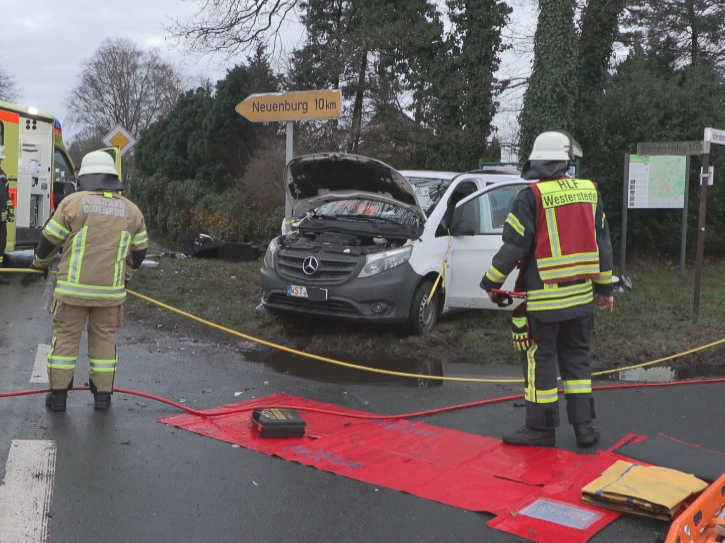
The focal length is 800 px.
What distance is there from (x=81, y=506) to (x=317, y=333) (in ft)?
16.3

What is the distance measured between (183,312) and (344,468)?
2488mm

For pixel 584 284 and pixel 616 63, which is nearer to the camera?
pixel 584 284

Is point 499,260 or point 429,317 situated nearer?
point 499,260

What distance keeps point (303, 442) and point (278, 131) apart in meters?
18.0

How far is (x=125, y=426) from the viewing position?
5.45 metres

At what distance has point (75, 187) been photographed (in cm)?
1465

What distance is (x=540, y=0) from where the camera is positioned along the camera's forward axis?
14.0 m

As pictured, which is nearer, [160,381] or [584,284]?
[584,284]

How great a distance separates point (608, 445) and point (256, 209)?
15143 millimetres

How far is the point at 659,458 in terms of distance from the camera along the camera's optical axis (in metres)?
4.83

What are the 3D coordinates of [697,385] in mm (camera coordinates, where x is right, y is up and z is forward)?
(2948, -1010, 7114)

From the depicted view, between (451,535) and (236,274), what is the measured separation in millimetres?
10155

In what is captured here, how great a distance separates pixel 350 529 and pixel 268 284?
16.2 ft

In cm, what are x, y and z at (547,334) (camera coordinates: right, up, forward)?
(120, -41, 522)

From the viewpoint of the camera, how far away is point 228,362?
25.2 ft

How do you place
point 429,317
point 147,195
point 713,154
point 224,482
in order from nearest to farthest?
1. point 224,482
2. point 429,317
3. point 713,154
4. point 147,195

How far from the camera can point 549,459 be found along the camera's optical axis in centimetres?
497

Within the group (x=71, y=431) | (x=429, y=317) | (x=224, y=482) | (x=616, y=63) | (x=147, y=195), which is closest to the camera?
(x=224, y=482)

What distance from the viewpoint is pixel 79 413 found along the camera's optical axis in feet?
18.7

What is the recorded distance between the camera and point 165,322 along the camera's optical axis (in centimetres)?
968

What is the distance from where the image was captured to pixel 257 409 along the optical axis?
221 inches

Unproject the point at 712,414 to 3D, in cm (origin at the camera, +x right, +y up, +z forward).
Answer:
(268, -109, 618)
